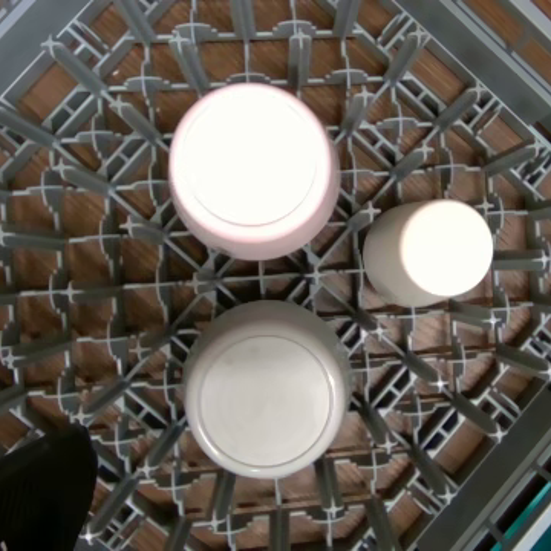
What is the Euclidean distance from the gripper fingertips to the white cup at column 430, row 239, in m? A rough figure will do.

My estimate: 0.21 metres.

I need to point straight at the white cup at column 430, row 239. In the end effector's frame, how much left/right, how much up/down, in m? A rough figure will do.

The gripper should go 0.06 metres to the right and 0.04 metres down.

